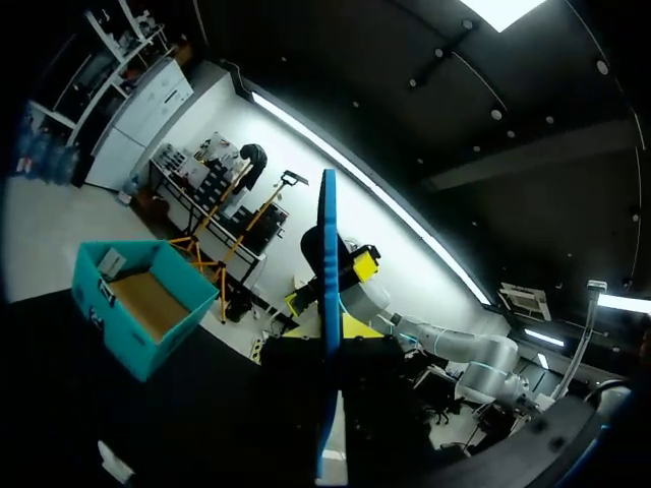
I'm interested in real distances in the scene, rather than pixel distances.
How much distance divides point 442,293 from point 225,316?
3.667 metres

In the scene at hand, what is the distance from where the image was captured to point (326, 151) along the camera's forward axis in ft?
10.411

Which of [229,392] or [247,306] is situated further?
[247,306]

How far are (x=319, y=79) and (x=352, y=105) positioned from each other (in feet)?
2.301

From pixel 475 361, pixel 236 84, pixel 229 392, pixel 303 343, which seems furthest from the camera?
pixel 236 84

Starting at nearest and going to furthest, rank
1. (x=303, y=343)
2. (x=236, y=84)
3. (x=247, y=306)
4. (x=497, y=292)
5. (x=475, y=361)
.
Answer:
(x=303, y=343), (x=475, y=361), (x=247, y=306), (x=236, y=84), (x=497, y=292)

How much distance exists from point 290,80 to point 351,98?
1.065 meters

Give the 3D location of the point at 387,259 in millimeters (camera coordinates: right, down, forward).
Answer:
(917, 330, 3372)

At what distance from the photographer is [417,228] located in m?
3.214

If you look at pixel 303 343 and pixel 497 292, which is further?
pixel 497 292

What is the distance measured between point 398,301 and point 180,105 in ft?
15.625

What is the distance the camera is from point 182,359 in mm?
405

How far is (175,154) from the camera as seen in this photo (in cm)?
249.2

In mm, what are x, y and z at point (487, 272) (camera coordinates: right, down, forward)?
(3233, 692, 3498)

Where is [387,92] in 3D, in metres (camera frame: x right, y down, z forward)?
(0.764, -1.980, 2.315)

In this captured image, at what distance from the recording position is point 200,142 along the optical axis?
9.447ft

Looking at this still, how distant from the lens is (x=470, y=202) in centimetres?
301.7

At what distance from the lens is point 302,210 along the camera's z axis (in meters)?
3.111

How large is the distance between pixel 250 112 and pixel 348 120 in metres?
1.684

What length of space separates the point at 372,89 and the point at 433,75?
1.022 metres

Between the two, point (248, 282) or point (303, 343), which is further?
point (248, 282)

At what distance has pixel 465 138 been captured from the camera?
207.5 centimetres

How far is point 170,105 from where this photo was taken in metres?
1.938
